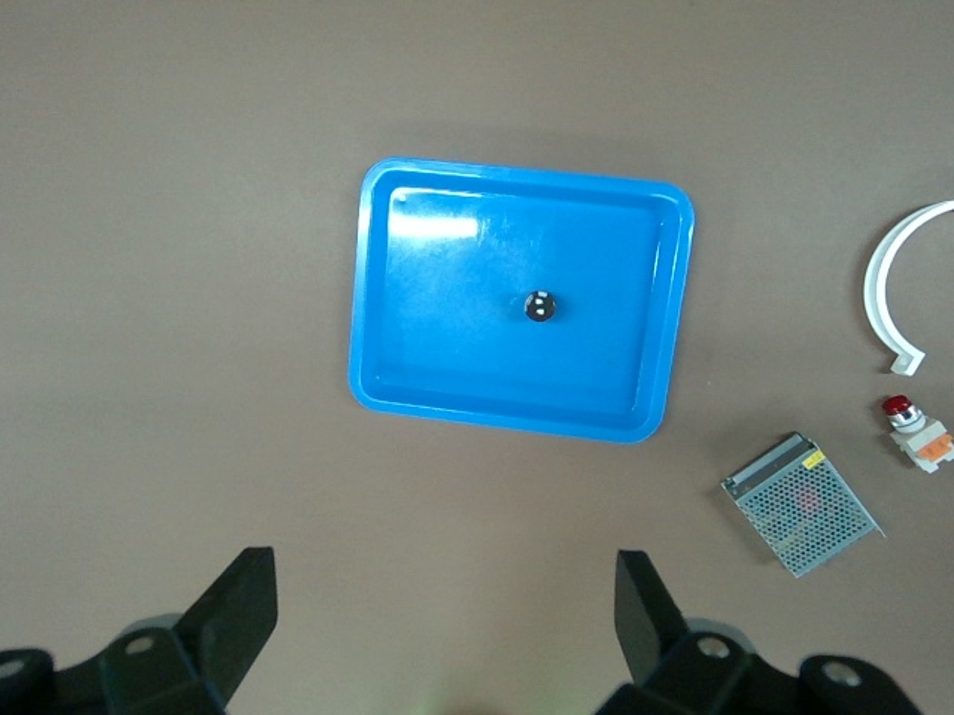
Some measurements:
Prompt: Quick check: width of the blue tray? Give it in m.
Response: ~0.335 m

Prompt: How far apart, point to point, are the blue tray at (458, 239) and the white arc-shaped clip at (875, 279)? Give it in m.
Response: ~0.420 m

